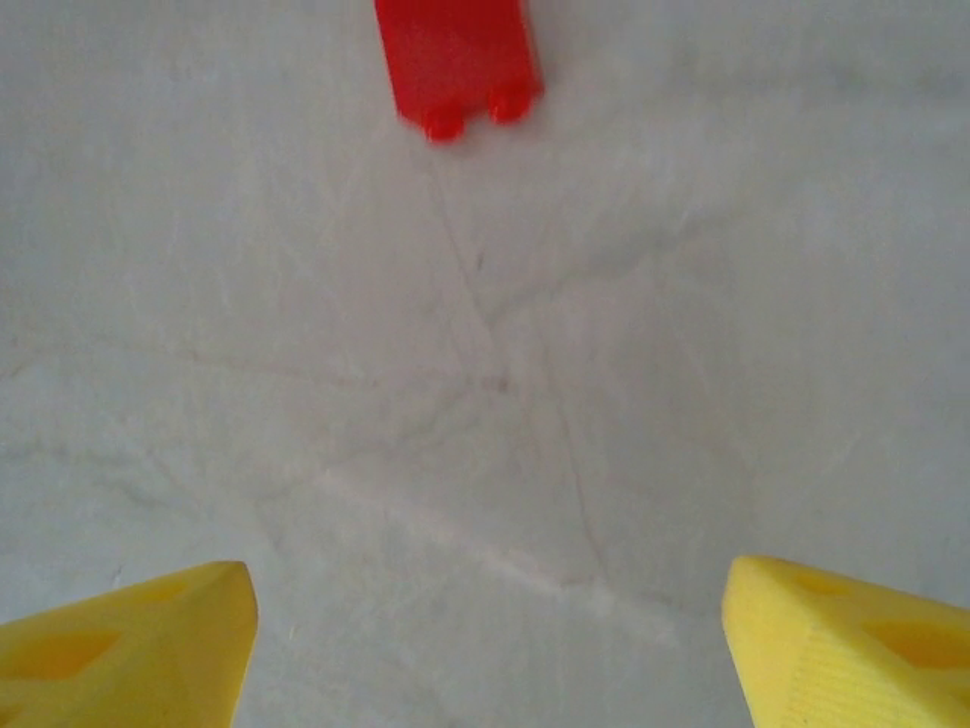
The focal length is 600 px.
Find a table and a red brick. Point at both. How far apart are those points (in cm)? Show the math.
Table: at (637, 379), depth ≈ 14.2 cm
Red brick: at (455, 58), depth ≈ 12.8 cm
Offset in the image plane ≈ 8.2 cm
Depth offset = 14.2 - 12.8 = 1.4 cm
Distance = √(offset in the image plane² + depth offset²) = √(8.2² + 1.4²) = 8.3 cm
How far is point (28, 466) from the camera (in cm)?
21.0
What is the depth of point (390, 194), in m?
0.153
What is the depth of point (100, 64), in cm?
17.4
